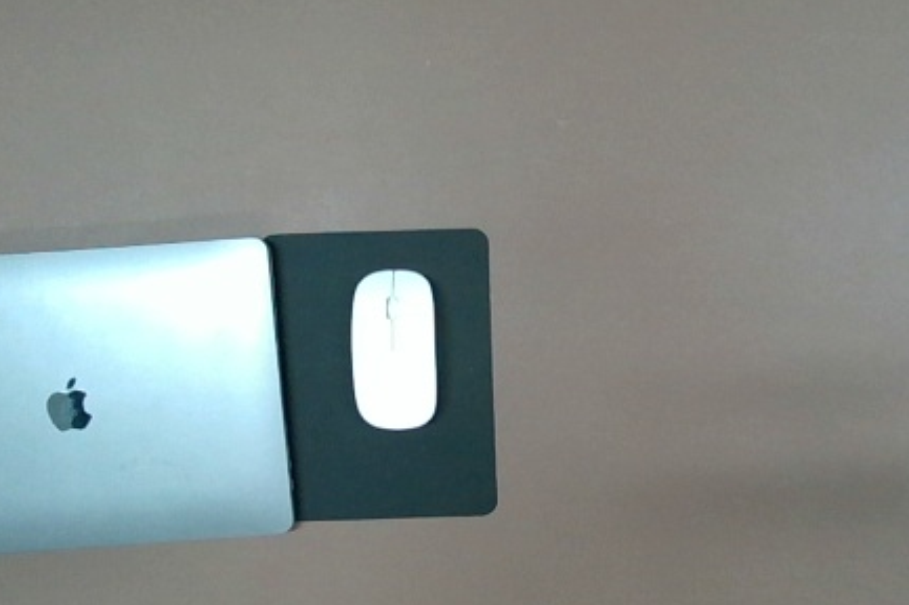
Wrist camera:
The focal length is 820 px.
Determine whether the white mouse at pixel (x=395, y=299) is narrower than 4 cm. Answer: No
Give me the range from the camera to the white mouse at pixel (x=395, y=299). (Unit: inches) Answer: 22.7 in
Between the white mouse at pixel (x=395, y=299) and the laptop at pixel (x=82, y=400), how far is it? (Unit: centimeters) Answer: 23.3 cm
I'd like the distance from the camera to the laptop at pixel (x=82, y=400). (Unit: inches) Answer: 22.6 in
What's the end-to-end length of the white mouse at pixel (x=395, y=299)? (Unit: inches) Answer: 4.5 in
